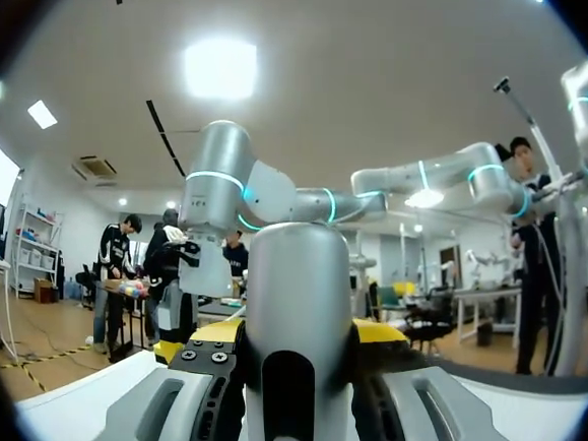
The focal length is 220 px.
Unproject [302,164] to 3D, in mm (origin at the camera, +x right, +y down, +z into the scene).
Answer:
(114, -815, 3038)

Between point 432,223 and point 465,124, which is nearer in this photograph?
point 465,124

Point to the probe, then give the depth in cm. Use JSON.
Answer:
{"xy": [299, 314], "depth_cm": 7.6}

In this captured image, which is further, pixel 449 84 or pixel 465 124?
pixel 465 124

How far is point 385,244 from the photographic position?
5.371 metres

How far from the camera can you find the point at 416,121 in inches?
77.84

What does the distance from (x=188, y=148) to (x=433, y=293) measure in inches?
157.36

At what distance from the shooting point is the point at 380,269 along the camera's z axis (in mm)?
5160

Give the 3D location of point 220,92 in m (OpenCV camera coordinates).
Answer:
(-0.689, -1.194, 1.675)

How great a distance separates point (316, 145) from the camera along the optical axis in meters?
2.629

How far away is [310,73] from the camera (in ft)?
5.260

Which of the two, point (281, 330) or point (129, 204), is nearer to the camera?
point (281, 330)

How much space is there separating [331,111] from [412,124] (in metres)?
0.975

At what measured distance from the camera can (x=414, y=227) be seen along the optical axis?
4.800 meters

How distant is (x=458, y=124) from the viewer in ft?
5.981

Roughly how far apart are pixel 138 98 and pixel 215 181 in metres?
2.396

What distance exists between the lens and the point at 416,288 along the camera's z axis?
4140mm

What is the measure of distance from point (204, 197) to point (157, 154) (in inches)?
123.89
